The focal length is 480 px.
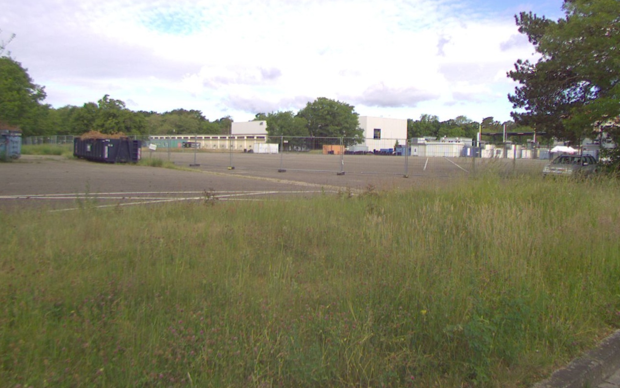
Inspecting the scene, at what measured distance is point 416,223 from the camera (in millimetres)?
6678

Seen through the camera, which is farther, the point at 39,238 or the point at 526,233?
the point at 526,233

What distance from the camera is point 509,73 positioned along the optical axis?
3028 cm

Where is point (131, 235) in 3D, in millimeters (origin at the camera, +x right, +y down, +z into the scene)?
(-2096, 459, 5667)

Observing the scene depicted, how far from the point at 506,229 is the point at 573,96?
32.1 meters

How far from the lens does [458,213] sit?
652cm

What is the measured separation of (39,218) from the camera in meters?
6.23

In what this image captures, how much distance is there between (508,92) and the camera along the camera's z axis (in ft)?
105

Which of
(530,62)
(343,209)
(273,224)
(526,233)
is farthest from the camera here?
(530,62)

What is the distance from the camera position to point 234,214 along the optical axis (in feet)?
22.7

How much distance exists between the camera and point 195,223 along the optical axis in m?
6.49

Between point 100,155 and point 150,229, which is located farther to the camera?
point 100,155

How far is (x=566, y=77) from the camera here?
29832mm

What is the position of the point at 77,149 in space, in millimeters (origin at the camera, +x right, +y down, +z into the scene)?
(-16724, -3090, 34321)

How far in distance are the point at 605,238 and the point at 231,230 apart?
14.1ft

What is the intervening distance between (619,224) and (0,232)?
24.8 ft

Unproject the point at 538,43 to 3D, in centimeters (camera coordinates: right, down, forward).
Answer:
(1203, -764, 2515)

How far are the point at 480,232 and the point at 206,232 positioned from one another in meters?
3.43

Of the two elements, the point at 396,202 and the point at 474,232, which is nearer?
the point at 474,232

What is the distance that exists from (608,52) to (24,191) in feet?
82.5

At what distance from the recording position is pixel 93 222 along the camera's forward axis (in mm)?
5730

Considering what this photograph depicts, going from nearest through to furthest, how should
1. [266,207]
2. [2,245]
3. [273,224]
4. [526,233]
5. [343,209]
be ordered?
[2,245] → [526,233] → [273,224] → [266,207] → [343,209]

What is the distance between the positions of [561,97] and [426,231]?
88.3ft
